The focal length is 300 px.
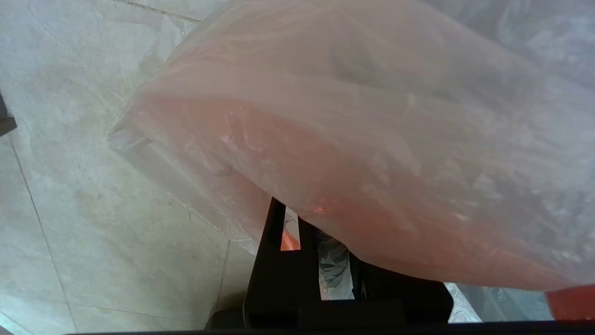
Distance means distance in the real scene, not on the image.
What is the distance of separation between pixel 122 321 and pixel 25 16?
23.08 inches

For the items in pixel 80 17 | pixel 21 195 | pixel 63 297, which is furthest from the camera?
pixel 63 297

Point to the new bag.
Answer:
(372, 139)

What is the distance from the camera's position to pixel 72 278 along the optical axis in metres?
0.55

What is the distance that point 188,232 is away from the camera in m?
0.49

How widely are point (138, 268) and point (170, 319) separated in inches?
6.53

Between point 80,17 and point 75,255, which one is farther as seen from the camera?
point 75,255

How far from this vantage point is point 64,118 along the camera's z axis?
0.37m

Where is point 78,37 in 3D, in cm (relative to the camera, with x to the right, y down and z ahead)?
(-22.9, -14.2, 31.5)

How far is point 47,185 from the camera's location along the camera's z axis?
1.423 ft

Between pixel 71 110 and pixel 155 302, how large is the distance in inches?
15.87

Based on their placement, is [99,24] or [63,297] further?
[63,297]

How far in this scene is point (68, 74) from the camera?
0.34 m

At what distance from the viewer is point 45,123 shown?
379 mm

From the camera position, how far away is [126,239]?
0.49m

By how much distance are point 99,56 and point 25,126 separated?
0.513 ft

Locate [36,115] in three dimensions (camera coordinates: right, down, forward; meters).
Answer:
(-0.323, -0.071, 0.372)

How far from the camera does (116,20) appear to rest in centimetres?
30.3
